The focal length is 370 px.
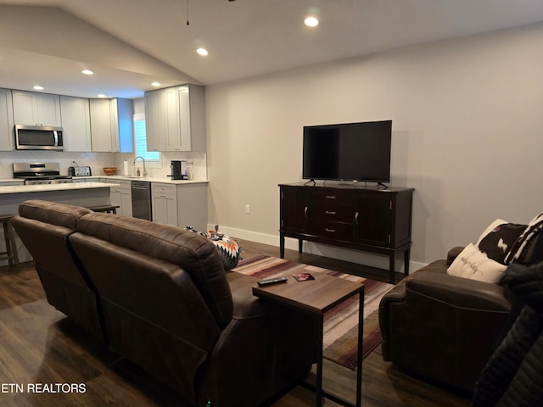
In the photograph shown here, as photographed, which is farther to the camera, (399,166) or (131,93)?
(131,93)

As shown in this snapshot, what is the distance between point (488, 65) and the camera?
345 cm

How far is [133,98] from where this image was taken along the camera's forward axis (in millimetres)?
7457

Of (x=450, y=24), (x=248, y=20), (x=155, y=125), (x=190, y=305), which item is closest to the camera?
(x=190, y=305)

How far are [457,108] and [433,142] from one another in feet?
1.29

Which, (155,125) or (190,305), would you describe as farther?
(155,125)

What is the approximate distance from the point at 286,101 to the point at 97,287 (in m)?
3.63

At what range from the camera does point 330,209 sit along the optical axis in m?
4.13

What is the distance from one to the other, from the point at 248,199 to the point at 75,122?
4069 mm

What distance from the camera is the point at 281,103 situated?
5082 millimetres

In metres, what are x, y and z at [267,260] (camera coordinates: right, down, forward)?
(-0.05, 0.71, 4.54)

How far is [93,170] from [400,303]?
7415 millimetres

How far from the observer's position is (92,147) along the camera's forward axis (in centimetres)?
741

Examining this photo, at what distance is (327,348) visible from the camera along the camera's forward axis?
8.29 ft

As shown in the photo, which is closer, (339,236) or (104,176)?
(339,236)

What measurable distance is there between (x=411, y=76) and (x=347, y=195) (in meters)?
1.43

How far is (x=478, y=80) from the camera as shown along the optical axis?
3.51m

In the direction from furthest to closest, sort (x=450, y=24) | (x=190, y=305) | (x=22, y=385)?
(x=450, y=24), (x=22, y=385), (x=190, y=305)

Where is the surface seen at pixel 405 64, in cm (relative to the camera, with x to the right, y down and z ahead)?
(144, -150, 392)

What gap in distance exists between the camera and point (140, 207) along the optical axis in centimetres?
654

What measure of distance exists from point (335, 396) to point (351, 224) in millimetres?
2176

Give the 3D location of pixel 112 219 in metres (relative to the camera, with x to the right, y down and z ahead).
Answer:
(-0.87, 0.09, 1.99)

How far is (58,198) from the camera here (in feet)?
15.1
